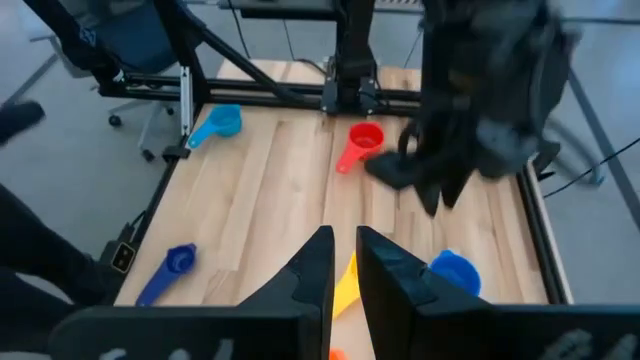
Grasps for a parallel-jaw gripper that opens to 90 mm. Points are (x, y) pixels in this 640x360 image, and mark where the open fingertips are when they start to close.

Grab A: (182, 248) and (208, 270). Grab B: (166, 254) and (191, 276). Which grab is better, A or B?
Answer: B

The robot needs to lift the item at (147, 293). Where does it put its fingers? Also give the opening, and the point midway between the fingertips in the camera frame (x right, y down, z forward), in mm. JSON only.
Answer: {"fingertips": [[160, 257], [183, 288]], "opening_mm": 79, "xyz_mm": [-254, 159, 567]}

